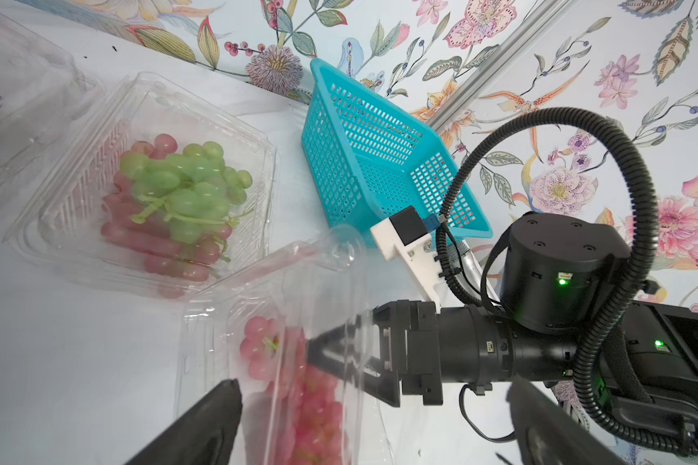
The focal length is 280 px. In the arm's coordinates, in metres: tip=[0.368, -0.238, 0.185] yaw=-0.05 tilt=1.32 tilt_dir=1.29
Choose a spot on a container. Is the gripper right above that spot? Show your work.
Container: pixel (80, 230)
Going straight down, the gripper lands at: (212, 459)
Offset right in the picture ≈ -0.141 m
Offset up in the picture ≈ 0.116 m
Picture right, in the arm's axes = (cos(yaw), sin(yaw)) = (cos(-0.05), sin(-0.05)) = (0.999, -0.050)
Picture up, in the arm's axes = (-sin(yaw), cos(yaw)) = (0.050, 0.999)
Move = offset right × picture right + offset up × picture up = -0.141 × (0.999, -0.050) + 0.116 × (0.050, 0.999) = (-0.135, 0.123) m
Goal = tip + move = (0.368, -0.238) + (-0.135, 0.123) = (0.233, -0.115) m
Length of the move = √((-0.135)² + 0.123²) = 0.183 m
Lined up (within 0.02 m)? 0.183 ≥ 0.02, so no
